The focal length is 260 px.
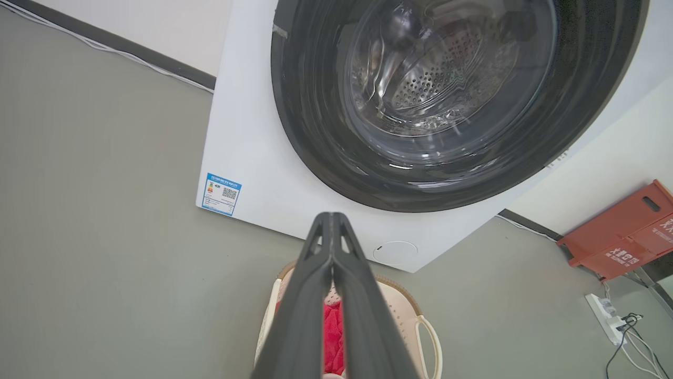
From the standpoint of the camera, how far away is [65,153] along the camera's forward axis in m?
0.552

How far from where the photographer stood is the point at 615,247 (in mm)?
1361

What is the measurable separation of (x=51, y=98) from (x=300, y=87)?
2.413 ft

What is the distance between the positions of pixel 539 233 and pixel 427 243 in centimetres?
137.0

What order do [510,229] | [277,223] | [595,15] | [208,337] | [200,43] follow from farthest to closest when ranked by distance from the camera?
1. [510,229]
2. [200,43]
3. [277,223]
4. [208,337]
5. [595,15]

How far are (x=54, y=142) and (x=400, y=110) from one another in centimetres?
75.9

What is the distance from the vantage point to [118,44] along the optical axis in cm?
91.1

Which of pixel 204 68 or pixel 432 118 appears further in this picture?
pixel 204 68

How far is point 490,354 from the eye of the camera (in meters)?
0.715

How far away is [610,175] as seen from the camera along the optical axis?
124.5 centimetres

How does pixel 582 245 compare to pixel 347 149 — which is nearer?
pixel 347 149

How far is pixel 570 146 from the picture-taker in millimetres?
417

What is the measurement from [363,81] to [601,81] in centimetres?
34.2

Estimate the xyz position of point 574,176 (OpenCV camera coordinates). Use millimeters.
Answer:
(1219, -126, 1262)

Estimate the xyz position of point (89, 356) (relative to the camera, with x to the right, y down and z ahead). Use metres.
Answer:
(-0.361, 0.229, 0.357)

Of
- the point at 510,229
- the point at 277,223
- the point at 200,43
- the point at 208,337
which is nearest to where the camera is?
the point at 208,337

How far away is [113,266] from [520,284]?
134.4cm

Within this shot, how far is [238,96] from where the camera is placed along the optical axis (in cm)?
40.6

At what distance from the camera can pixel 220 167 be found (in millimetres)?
504

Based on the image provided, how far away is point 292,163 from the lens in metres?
0.491

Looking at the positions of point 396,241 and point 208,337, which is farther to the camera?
point 396,241

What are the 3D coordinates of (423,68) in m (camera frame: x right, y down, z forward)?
(0.140, -0.210, 0.403)

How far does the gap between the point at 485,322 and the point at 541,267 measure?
28.77 inches
